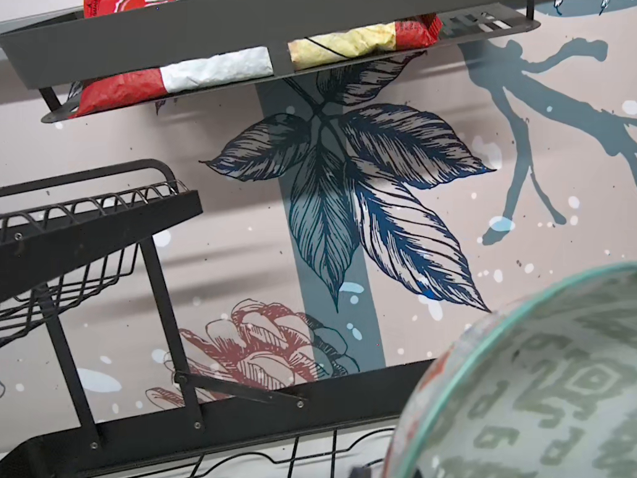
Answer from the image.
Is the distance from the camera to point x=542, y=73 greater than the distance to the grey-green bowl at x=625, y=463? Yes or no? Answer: Yes
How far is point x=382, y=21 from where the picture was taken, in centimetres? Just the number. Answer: 29.9
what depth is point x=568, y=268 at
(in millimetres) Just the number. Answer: 468
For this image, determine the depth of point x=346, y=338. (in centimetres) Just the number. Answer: 52.3
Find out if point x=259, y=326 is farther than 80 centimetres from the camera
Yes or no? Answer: No
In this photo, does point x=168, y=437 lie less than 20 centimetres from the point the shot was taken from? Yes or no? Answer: No
